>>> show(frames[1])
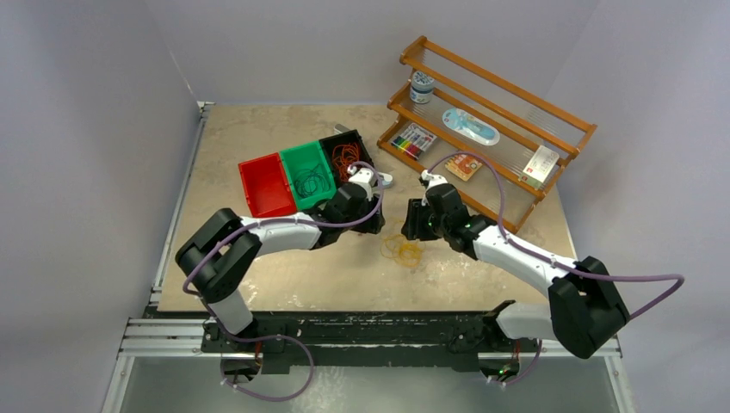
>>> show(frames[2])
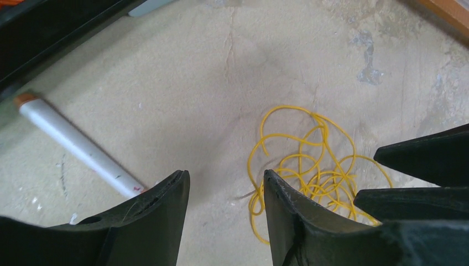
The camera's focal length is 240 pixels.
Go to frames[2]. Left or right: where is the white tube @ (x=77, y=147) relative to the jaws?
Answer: left
